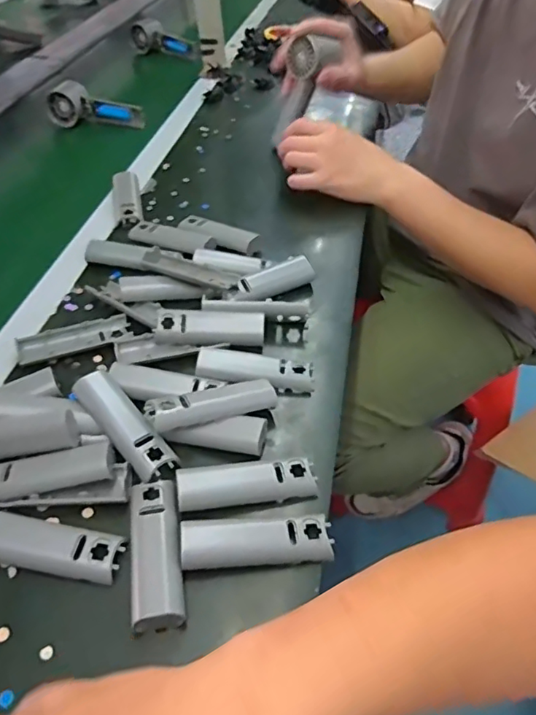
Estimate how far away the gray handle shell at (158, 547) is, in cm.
37.4
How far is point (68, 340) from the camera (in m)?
0.52
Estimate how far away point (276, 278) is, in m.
0.56
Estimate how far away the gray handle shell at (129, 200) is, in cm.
70.8
